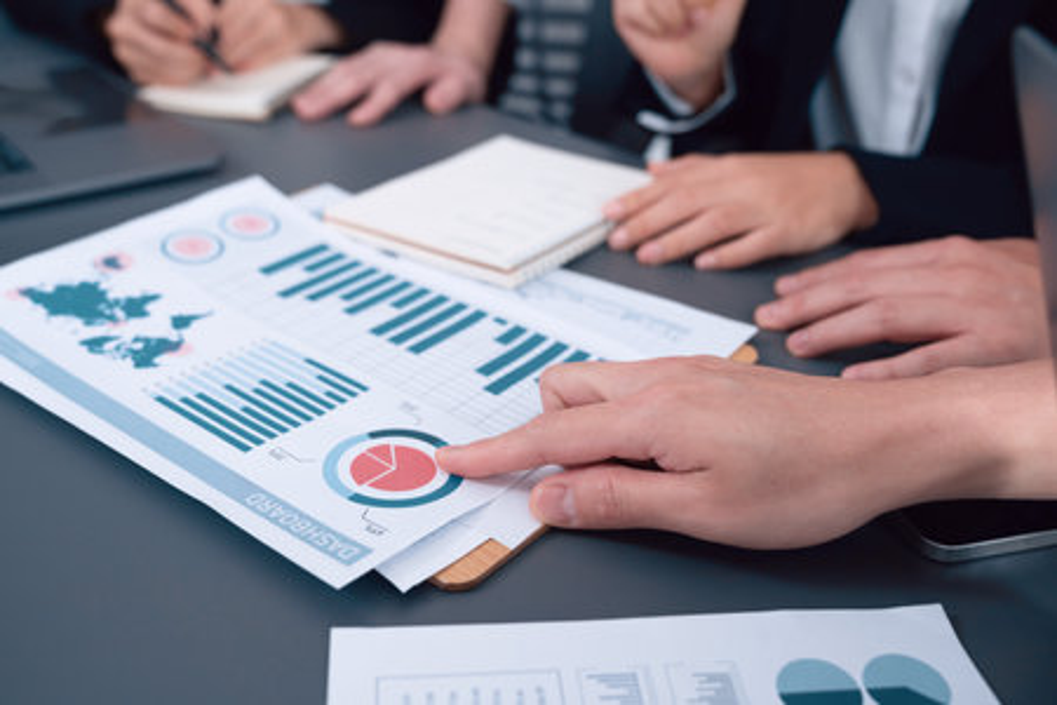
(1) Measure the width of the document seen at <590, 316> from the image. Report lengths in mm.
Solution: 180 mm or so.
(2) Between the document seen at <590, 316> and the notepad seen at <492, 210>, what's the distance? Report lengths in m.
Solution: About 0.099 m.
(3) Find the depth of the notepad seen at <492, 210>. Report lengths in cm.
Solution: I'd say 67.6 cm.
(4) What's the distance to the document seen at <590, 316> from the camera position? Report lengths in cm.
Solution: That's 61.4 cm.
